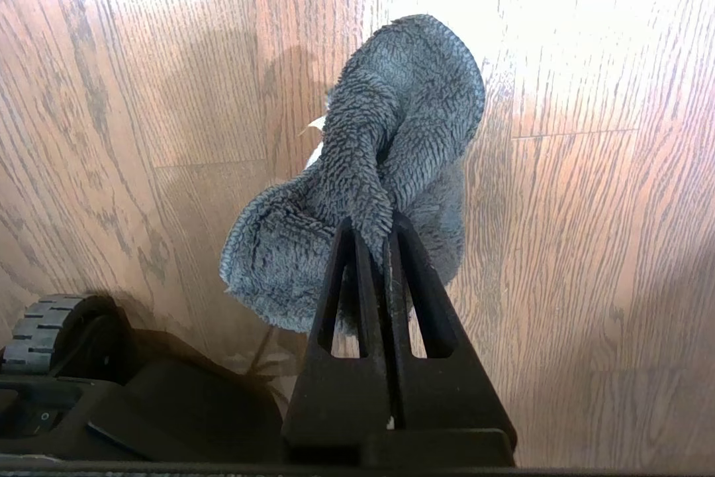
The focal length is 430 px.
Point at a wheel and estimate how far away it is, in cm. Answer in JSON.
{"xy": [54, 320], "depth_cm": 43.1}
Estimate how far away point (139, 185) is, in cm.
45.8
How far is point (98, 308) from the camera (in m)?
0.484
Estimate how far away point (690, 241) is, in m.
0.462
